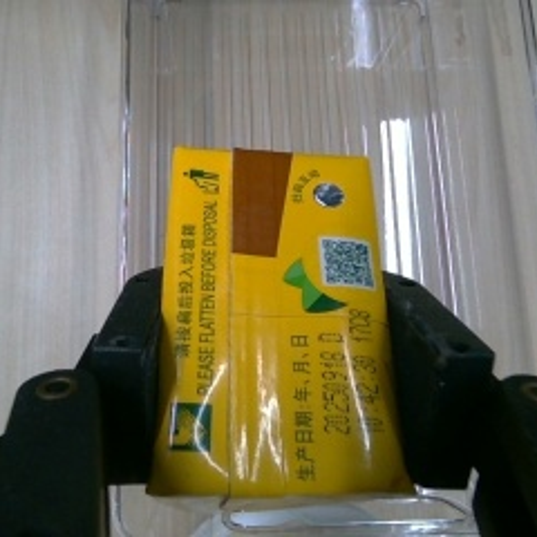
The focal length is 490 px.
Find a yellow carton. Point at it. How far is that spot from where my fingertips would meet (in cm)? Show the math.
Where the fingertips would meet: pixel (259, 296), depth ~ 11.2 cm
Yellow carton: pixel (278, 424), depth ~ 6.7 cm
Ahead = object depth - fingertip depth = 6.7 - 11.2 = -4.5 cm
Right of the fingertips ~ -0.1 cm
Down from the fingertips ~ 1.5 cm
Straight-line distance = sqrt(ahead**2 + right**2 + down**2) = sqrt((-4.5)**2 + (-0.1)**2 + 1.5**2) = 4.7 cm
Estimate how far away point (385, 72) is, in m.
0.267
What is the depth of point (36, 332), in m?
0.233
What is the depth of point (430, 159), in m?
0.257
